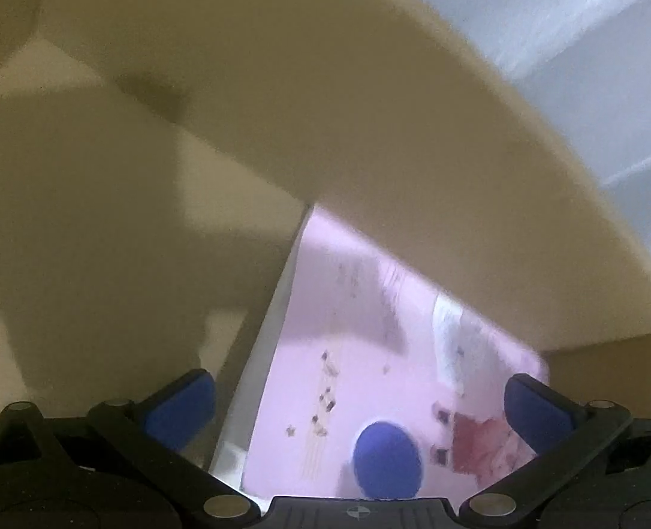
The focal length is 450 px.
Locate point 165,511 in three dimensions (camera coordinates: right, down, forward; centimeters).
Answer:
(-2.4, 3.6, 5.5)

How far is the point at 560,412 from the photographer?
0.09m

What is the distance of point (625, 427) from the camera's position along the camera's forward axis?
0.07m

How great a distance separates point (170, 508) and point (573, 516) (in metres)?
0.06

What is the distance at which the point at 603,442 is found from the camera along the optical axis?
0.07m

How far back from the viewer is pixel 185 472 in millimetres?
68

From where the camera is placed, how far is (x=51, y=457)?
64 millimetres

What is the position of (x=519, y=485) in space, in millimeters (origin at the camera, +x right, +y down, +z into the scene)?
(31, 36, 62)

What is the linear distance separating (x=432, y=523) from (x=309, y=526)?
0.057 feet

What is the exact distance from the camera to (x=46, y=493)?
54 mm

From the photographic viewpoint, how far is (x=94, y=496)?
0.182 ft

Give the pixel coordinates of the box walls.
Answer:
(299, 84)

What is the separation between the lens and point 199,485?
0.07 m

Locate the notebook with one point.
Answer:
(371, 378)
